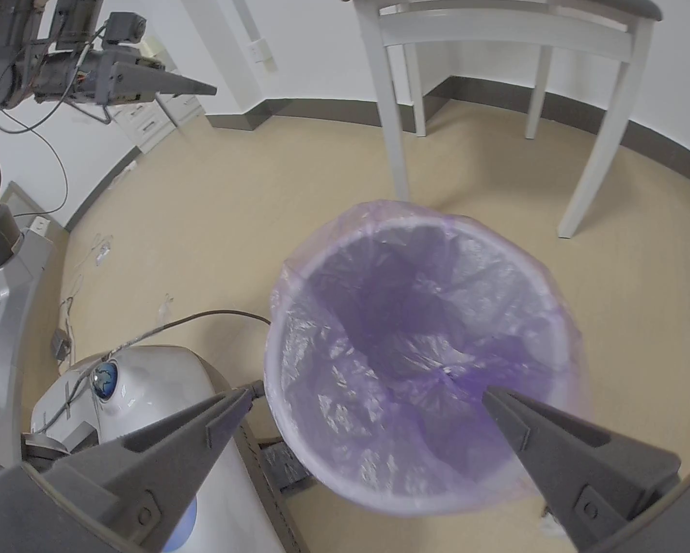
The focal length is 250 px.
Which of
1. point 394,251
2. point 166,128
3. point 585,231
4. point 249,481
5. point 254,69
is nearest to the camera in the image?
point 249,481

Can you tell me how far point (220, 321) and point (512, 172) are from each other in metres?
0.790

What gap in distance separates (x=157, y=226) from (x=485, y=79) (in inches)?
53.15

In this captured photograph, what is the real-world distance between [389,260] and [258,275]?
414mm

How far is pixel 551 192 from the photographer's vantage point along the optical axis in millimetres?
453

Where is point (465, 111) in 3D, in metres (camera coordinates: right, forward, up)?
(0.403, 0.698, 0.561)

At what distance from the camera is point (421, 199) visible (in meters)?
0.555

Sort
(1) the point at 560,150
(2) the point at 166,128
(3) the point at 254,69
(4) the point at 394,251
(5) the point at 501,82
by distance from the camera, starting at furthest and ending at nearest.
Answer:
(2) the point at 166,128
(3) the point at 254,69
(5) the point at 501,82
(1) the point at 560,150
(4) the point at 394,251

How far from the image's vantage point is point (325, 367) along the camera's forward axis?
7.70 inches

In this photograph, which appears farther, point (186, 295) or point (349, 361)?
point (186, 295)

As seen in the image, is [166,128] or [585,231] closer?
[585,231]

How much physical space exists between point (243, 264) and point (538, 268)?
614mm

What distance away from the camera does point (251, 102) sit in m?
1.006

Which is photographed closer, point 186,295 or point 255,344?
point 255,344

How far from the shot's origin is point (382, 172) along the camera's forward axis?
643 mm

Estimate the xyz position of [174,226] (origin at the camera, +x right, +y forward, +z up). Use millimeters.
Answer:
(-652, 849, 182)

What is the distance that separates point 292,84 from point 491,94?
756 mm

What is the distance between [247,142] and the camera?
1.026 metres

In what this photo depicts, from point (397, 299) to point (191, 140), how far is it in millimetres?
1787

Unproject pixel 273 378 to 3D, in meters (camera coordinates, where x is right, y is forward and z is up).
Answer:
(-0.055, 0.181, -0.077)

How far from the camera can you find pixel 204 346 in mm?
531

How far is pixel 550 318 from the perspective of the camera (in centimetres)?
14.6

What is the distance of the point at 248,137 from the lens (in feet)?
3.471
